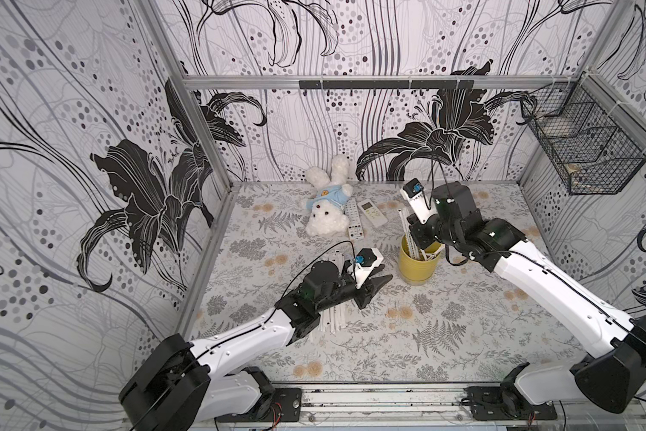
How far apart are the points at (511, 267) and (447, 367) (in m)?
0.448
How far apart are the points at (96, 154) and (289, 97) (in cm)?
53.5
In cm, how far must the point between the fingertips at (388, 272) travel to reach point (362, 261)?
13.8
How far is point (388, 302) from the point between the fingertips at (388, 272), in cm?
20.4
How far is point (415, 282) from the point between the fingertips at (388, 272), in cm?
22.3
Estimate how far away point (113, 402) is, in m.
0.721
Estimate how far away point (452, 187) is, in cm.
57.7
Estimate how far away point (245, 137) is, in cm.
111.2
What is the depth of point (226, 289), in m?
0.960
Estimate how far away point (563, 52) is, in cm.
89.5
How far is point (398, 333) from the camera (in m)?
0.867
